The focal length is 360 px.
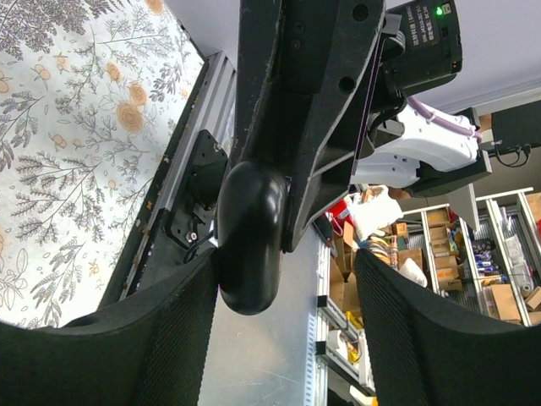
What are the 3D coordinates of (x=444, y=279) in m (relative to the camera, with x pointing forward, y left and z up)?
(3.708, -1.842, -0.810)

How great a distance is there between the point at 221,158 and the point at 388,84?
38.0 cm

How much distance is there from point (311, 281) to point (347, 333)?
0.714 ft

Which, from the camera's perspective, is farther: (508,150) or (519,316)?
(519,316)

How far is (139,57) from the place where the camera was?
0.501m

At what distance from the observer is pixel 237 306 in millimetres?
144

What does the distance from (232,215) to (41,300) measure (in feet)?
0.913

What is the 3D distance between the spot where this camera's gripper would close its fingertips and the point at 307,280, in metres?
0.708

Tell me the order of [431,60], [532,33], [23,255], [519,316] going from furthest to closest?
1. [519,316]
2. [532,33]
3. [23,255]
4. [431,60]

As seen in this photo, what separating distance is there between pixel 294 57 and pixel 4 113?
282 millimetres

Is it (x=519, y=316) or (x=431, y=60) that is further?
(x=519, y=316)

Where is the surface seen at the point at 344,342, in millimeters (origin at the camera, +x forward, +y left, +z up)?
(953, -199, -372)

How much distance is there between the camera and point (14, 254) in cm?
31.1

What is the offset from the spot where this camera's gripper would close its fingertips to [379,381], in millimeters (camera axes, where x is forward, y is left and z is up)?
(-48, -24, -31)

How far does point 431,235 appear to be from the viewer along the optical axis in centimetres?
401.1

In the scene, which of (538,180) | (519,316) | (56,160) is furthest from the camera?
(538,180)

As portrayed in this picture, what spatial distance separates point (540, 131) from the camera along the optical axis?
80.7 centimetres

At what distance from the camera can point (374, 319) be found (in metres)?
0.108

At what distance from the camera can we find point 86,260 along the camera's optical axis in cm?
36.6

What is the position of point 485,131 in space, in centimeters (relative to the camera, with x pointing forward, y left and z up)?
(88.1, -54.5, 18.1)

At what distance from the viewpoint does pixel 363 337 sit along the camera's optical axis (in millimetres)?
1007

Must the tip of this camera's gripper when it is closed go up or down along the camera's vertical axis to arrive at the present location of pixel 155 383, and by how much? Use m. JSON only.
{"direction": "down", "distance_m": 0.017}

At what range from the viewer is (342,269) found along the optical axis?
318.8 centimetres

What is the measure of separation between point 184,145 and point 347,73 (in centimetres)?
41.2

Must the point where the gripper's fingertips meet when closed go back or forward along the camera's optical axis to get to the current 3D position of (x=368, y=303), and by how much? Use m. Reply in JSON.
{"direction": "back", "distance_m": 0.033}

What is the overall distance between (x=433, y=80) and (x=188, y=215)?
1.146 ft

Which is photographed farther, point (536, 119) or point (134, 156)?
point (536, 119)
